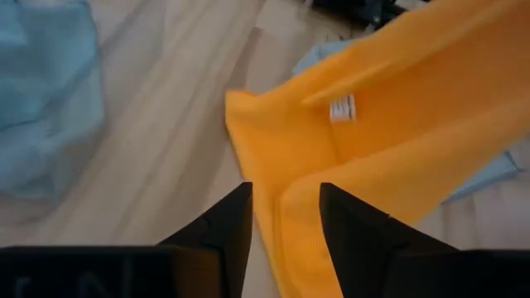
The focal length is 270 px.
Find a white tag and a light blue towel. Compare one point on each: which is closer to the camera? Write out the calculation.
White tag: pixel (343, 107), depth ≈ 24.1 cm
Light blue towel: pixel (52, 115), depth ≈ 20.2 cm
Compare the depths: 20.2 < 24.1
Closer: light blue towel
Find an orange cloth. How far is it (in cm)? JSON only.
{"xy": [435, 74], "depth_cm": 19.1}
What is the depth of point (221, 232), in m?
0.07
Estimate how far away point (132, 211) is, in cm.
21.1
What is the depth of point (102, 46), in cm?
27.8
